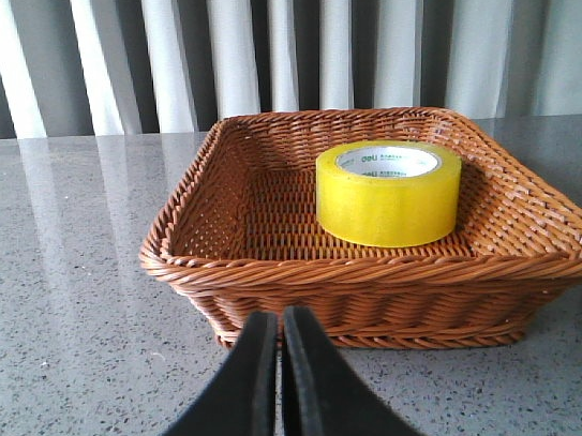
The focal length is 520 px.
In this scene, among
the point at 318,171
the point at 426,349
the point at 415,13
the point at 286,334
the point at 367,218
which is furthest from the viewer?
the point at 415,13

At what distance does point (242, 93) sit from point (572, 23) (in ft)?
1.531

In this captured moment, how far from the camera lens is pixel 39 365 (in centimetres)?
30.0

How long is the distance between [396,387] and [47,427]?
172 millimetres

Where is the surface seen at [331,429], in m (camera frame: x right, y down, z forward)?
(0.005, 0.027, 0.068)

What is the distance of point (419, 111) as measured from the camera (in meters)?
0.544

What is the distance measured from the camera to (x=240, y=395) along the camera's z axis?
0.077 meters

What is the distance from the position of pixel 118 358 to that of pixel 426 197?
0.223 meters

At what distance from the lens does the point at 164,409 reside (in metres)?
0.264

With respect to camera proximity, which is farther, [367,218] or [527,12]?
[527,12]

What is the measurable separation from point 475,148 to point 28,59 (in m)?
0.606

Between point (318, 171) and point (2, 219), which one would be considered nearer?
point (318, 171)

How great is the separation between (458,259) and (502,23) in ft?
1.873

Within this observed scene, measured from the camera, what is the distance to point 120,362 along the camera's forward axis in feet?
0.979

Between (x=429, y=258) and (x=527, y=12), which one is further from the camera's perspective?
(x=527, y=12)

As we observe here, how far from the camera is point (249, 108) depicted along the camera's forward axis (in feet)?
2.532

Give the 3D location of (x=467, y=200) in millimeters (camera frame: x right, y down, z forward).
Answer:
(140, -14, 418)

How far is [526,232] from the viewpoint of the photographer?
1.072 ft

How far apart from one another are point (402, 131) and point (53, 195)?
370 millimetres

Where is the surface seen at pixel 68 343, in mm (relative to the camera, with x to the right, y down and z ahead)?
(-133, 75, 317)

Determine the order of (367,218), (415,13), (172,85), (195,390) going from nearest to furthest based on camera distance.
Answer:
(195,390) < (367,218) < (415,13) < (172,85)

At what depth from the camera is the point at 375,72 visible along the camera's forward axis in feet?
2.472

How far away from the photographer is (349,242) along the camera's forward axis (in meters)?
0.397
